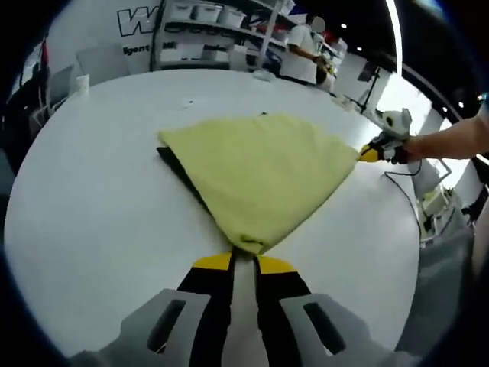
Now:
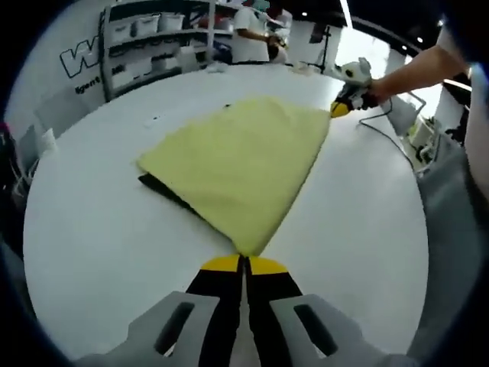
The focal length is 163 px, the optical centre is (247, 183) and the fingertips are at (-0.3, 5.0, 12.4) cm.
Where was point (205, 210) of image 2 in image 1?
[212, 204]
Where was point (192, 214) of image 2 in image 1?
[198, 203]
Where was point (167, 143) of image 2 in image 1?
[195, 128]
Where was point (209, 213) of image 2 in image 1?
[216, 209]
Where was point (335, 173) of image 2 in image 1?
[349, 215]
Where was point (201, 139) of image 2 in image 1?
[231, 136]
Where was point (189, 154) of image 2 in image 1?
[216, 146]
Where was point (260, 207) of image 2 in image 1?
[267, 219]
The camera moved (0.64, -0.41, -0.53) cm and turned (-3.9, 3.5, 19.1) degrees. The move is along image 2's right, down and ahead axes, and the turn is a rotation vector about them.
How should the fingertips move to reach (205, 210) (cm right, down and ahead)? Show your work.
In image 1: (212, 204)
Lens distortion: small
With the camera's turn undone = (212, 204) rotated by (3.9, -3.5, -19.1) degrees = (209, 205)
Shift in y = 205 - 210 = -5 px, too small to triangulate
Depth ≈ 15.2 cm
Right of the camera ≈ -4.1 cm
Down from the camera ≈ 2.6 cm
Offset = (right, down, depth) - fingertips = (-4.1, 2.6, 15.2) - (-0.3, 5.0, 12.4) = (-3.8, -2.4, 2.8) cm
Between the fingers? no
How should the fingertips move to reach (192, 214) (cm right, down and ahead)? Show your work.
In image 1: (198, 203)
Lens distortion: small
With the camera's turn undone = (198, 203) rotated by (3.9, -3.5, -19.1) degrees = (195, 209)
Shift in y = 209 - 214 = -5 px, too small to triangulate
Depth ≈ 15.4 cm
Right of the camera ≈ -5.6 cm
Down from the camera ≈ 3.1 cm
Offset = (right, down, depth) - fingertips = (-5.6, 3.1, 15.4) - (-0.3, 5.0, 12.4) = (-5.3, -1.9, 3.0) cm
Between the fingers? no
